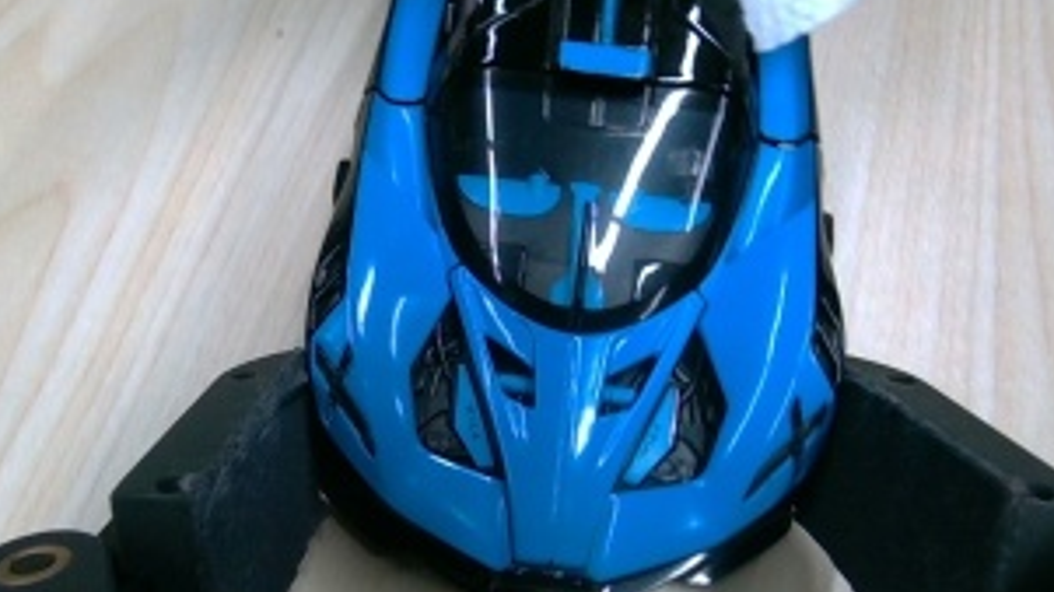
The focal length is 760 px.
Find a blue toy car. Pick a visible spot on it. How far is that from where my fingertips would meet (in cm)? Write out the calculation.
Where the fingertips would meet: pixel (558, 401), depth ≈ 11.4 cm
Blue toy car: pixel (579, 334), depth ≈ 8.3 cm
Ahead = object depth − fingertip depth = 8.3 − 11.4 = -3.1 cm
Right of the fingertips ≈ 0.0 cm
Down from the fingertips ≈ -0.9 cm
Straight-line distance = √(ahead² + right² + down²) = √((-3.1)² + 0.0² + (-0.9)²) = 3.2 cm
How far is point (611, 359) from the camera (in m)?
0.08
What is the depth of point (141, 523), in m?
0.06
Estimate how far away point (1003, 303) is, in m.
0.12
